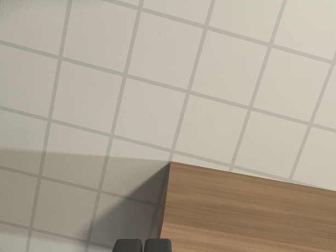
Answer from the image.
[INFO] farthest of pixel column 109, row 87 and the block at column 271, row 219: pixel column 109, row 87
[INFO] 3D dist pixel column 152, row 113 to the block at column 271, row 219 (millimeters): 93
[INFO] pixel column 183, row 99 depth (millimeters): 224
[INFO] pixel column 109, row 87–pixel column 260, row 7 distance (millimeters): 100
[INFO] pixel column 260, row 7 depth (millimeters): 208
[INFO] camera depth of pixel column 3, row 134 (millimeters): 237
[INFO] camera depth of pixel column 219, row 56 (millimeters): 216
[INFO] 3D distance between pixel column 183, row 99 and pixel column 50, row 129 (millimeters): 85
